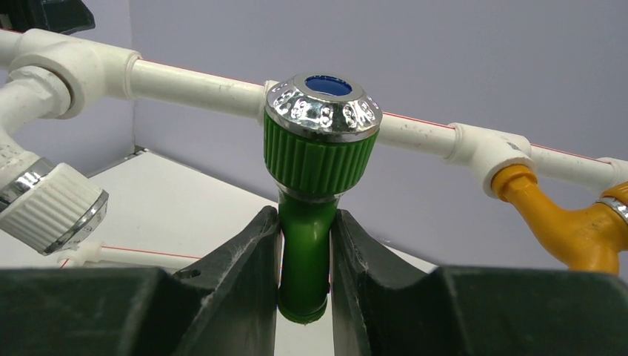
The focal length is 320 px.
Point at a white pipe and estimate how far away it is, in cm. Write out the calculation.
Location: (164, 83)
Edge pixels: (193, 106), (200, 72)
Size in pixels = √((200 − 193)² + (106 − 72)²) = 35 px
Physical size ≈ 2.2 cm
Distance from the camera = focal length × physical size / size in pixels = 320 × 2.2 / 35 = 20.1 cm
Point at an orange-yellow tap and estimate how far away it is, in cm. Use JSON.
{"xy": [580, 235], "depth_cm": 17.2}
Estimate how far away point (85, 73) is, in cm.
18.2
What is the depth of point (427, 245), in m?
0.73
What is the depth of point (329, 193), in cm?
10.7
